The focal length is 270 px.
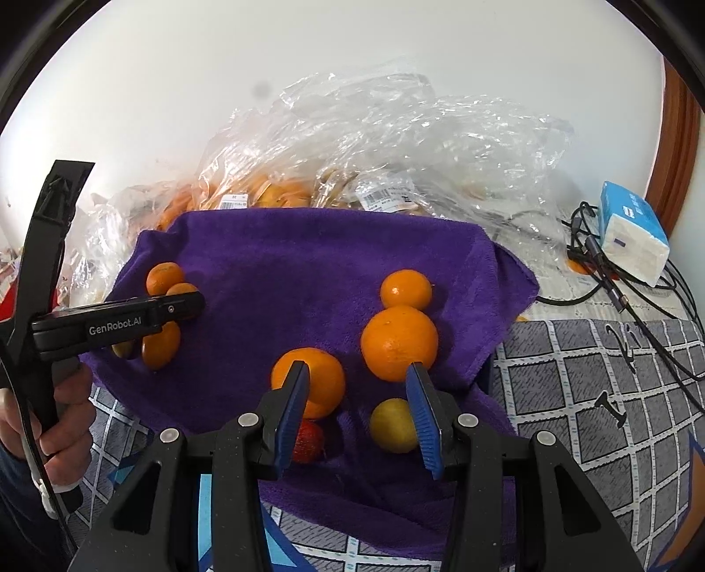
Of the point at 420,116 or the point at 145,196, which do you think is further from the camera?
the point at 145,196

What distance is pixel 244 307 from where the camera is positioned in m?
0.202

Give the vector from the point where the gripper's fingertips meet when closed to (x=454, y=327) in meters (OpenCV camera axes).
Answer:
(0.057, -0.020, 0.026)

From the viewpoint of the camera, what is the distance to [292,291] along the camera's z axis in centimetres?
20.8

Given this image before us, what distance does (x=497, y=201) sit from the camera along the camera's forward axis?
24.7 cm

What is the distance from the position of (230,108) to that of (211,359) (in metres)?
0.345

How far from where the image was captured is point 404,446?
112mm

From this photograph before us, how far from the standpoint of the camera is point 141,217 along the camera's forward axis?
0.276 m

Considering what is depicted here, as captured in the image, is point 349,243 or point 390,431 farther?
point 349,243

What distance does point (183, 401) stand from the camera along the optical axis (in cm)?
15.0

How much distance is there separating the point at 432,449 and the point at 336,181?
9.71 inches

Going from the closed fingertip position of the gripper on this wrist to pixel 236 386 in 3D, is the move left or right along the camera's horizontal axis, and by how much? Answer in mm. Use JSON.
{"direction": "left", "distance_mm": 80}

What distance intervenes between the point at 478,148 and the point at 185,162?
17.44 inches

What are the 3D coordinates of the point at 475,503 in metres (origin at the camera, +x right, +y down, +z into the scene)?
(0.027, 0.047, 0.045)

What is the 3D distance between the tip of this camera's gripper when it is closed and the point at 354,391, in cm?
2.5

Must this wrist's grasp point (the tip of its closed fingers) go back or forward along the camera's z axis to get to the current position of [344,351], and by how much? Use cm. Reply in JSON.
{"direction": "forward", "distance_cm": 3.8}

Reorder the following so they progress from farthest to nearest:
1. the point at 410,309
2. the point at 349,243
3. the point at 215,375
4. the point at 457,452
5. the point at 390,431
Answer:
the point at 349,243 → the point at 215,375 → the point at 410,309 → the point at 390,431 → the point at 457,452

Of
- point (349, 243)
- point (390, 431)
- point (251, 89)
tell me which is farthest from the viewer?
point (251, 89)

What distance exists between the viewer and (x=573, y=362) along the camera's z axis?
0.136 m

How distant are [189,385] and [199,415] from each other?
27mm

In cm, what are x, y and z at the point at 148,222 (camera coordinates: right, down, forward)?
(-28.1, -10.3, 27.4)

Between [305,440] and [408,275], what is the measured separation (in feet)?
0.374

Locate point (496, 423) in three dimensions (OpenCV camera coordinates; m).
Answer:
(0.061, 0.054, 0.099)

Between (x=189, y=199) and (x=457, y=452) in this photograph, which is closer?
(x=457, y=452)

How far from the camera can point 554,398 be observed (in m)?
0.127

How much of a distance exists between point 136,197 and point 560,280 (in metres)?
0.530

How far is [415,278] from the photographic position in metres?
0.168
